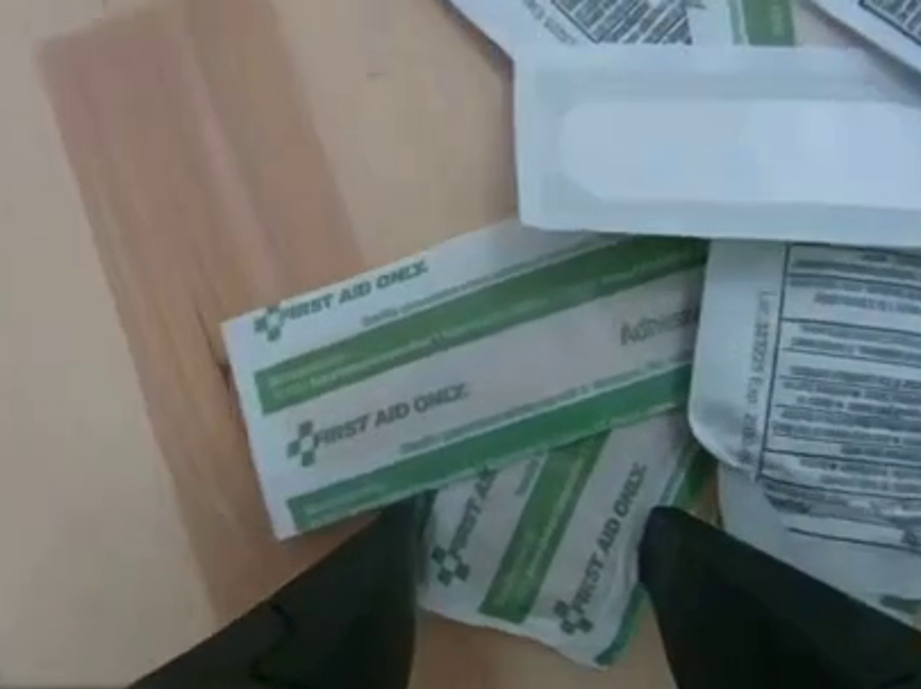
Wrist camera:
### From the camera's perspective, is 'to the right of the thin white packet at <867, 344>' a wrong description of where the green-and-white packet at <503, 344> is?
yes

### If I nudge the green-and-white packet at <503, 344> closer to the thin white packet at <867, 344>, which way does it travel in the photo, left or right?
right

